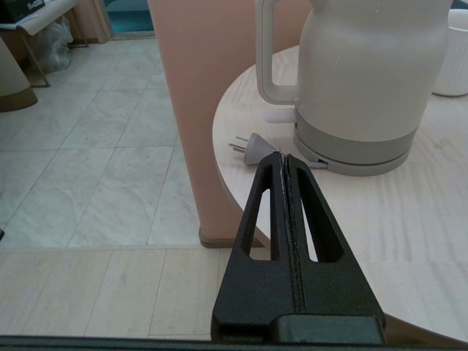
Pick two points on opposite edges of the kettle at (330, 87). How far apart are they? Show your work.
Real size ≈ 16.2 cm
Edge pixels: (258, 87), (433, 87)
Size in the image = 433 - 258 = 175 px
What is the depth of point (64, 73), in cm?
215.3
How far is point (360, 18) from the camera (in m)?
0.242
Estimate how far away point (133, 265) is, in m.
1.103
